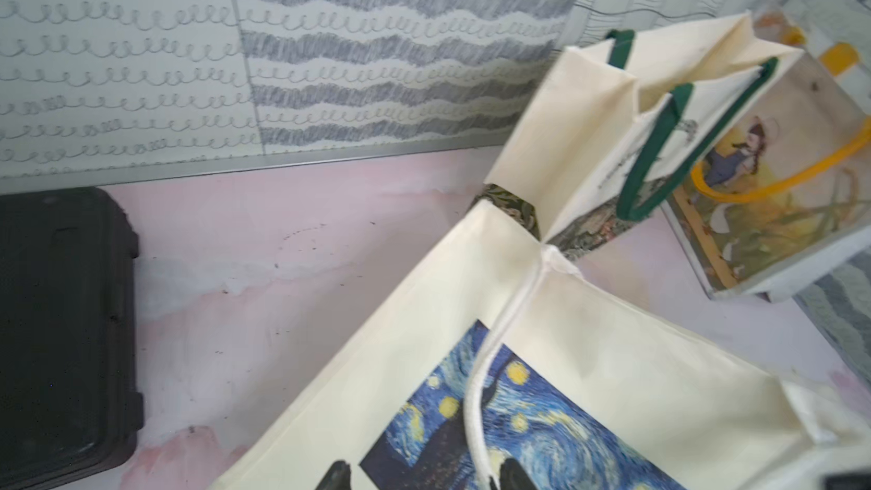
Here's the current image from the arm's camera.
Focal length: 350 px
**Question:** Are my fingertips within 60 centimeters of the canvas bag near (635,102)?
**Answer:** Yes.

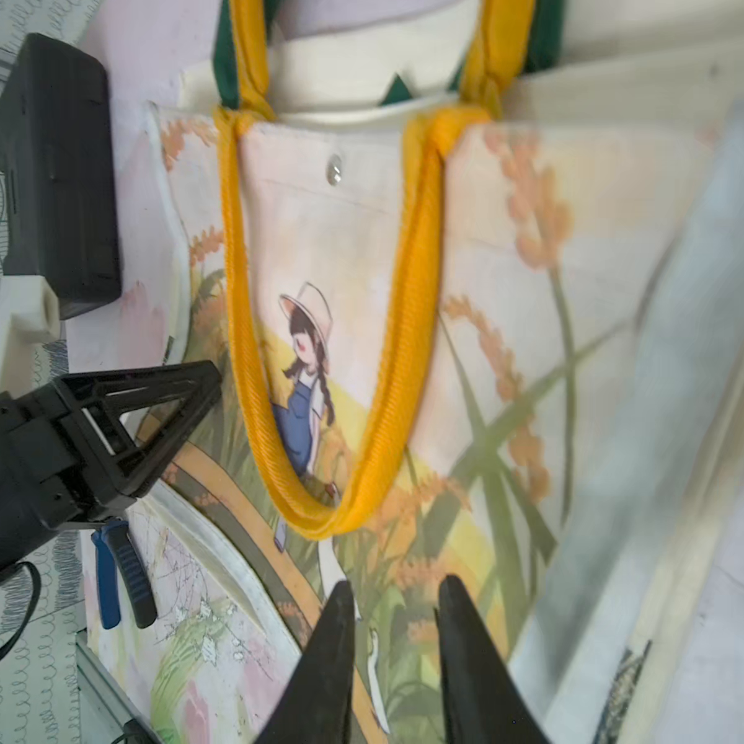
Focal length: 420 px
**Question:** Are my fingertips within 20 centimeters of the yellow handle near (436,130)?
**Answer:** Yes.

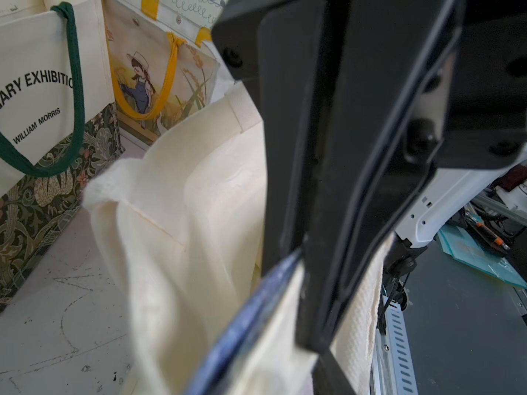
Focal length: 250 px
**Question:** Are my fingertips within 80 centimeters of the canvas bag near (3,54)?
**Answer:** Yes.

